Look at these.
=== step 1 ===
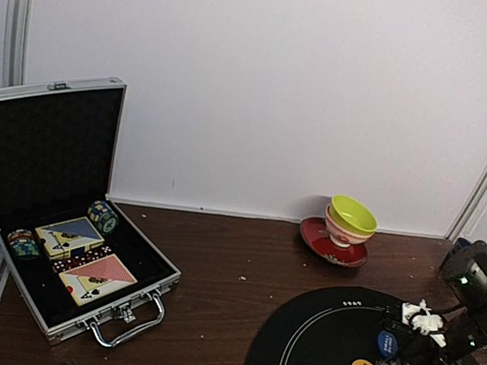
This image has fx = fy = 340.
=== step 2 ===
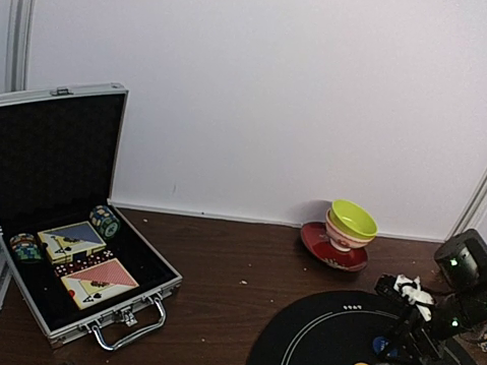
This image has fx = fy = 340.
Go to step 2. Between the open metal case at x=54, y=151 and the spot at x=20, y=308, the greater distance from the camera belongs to the open metal case at x=54, y=151.
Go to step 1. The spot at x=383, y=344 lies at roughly 18.5 in from the camera.
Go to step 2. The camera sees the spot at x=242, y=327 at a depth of 17.9 in.
